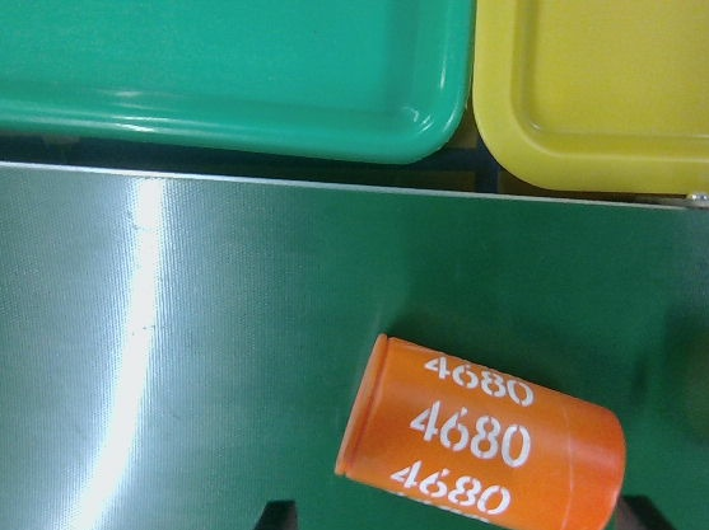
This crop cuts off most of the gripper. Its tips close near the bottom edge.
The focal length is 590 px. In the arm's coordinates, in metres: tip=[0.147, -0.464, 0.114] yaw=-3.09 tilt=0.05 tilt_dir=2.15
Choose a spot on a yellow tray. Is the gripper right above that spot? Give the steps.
Yellow tray: pixel (620, 95)
Going straight down, the gripper lands at: (449, 494)
Error right in the image ≈ 0.083 m
Error up in the image ≈ 0.129 m
Image right, in the arm's axes = (cos(yaw), sin(yaw)) = (cos(-3.09), sin(-3.09)) = (-0.999, -0.052)
Image up, in the arm's axes = (-sin(yaw), cos(yaw)) = (0.052, -0.999)
Move = error right · image right + error up · image up = 0.083 · (-0.999, -0.052) + 0.129 · (0.052, -0.999) = (-0.076, -0.133) m
Target = tip + move = (0.147, -0.464) + (-0.076, -0.133) = (0.071, -0.597) m
Length of the move = √((-0.076)² + (-0.133)²) = 0.153 m
Lined up (within 0.02 m)? 0.153 ≥ 0.02, so no
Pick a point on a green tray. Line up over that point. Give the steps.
Green tray: pixel (335, 79)
Going straight down, the gripper lands at: (449, 494)
Error right in the image ≈ -0.037 m
Error up in the image ≈ 0.138 m
Image right, in the arm's axes = (cos(yaw), sin(yaw)) = (cos(-3.09), sin(-3.09)) = (-0.999, -0.052)
Image up, in the arm's axes = (-sin(yaw), cos(yaw)) = (0.052, -0.999)
Move = error right · image right + error up · image up = -0.037 · (-0.999, -0.052) + 0.138 · (0.052, -0.999) = (0.044, -0.136) m
Target = tip + move = (0.147, -0.464) + (0.044, -0.136) = (0.191, -0.600) m
Length of the move = √(0.044² + (-0.136)²) = 0.143 m
Lined up to begin with (within 0.02 m)? 0.143 ≥ 0.02, so no
